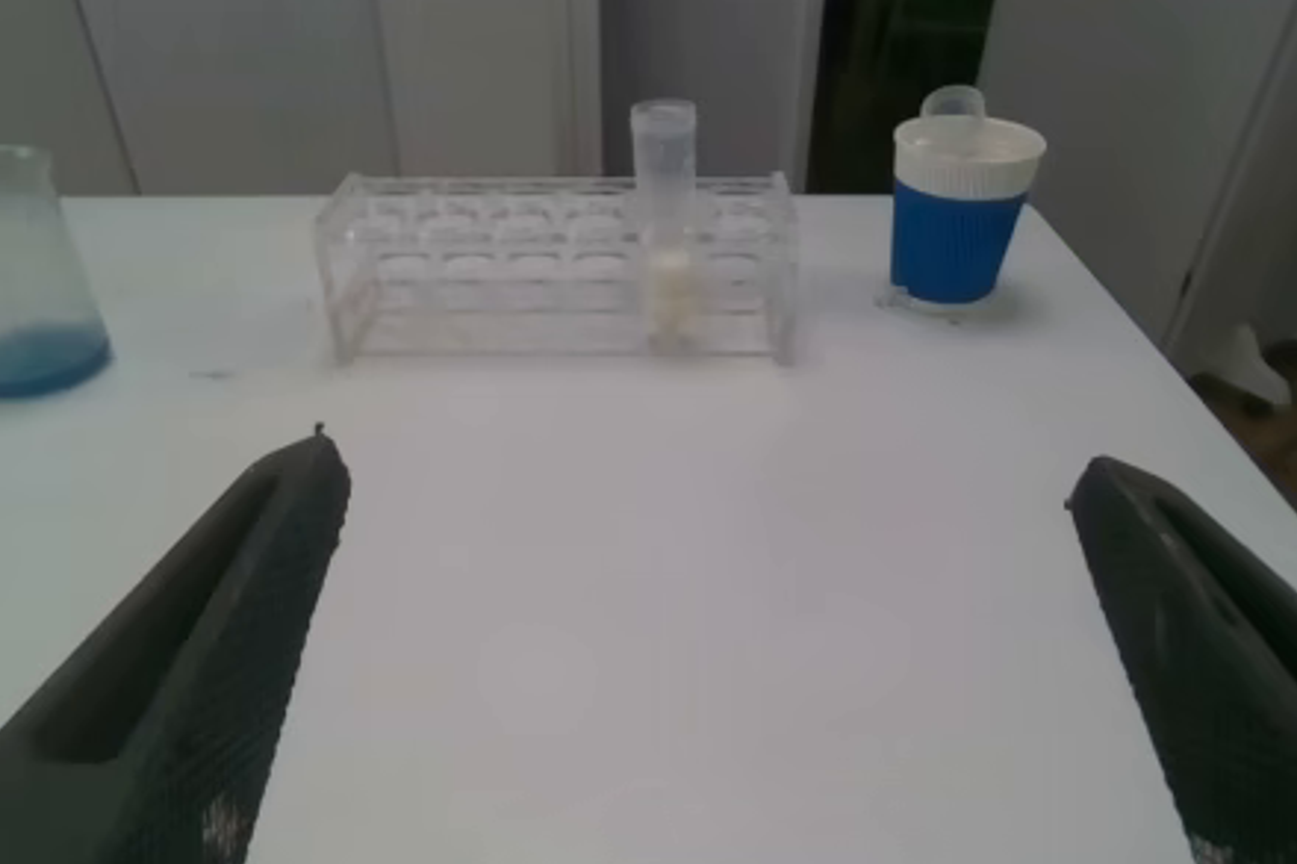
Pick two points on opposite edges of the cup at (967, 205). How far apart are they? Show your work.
Real size ≈ 6.7 cm
Endpoints: (896, 180), (1015, 223)
Size in the image = √((1015 − 896)² + (223 − 180)²) = 127 px
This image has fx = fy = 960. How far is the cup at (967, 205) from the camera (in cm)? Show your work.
Depth = focal length × real size ÷ size in the image = 960 × 6.7 ÷ 127 = 50.6 cm
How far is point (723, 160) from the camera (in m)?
1.276
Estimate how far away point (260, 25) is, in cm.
128.0
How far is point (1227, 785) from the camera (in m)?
0.084
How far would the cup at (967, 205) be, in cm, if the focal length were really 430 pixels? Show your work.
Depth = focal length × real size ÷ size in the image = 430 × 6.7 ÷ 127 = 22.7 cm
